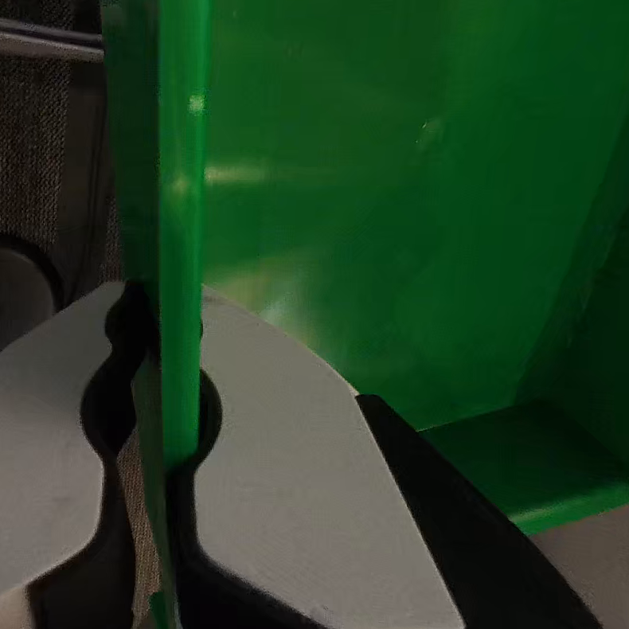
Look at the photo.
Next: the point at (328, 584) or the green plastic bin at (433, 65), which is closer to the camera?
The point at (328, 584) is closer to the camera.
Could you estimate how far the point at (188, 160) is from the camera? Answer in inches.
3.0 in from the camera.
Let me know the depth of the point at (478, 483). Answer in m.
Depth: 0.249 m.
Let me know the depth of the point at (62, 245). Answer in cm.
103.5 cm from the camera.
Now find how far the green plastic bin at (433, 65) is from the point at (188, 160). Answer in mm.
~128 mm
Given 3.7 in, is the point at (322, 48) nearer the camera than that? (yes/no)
no
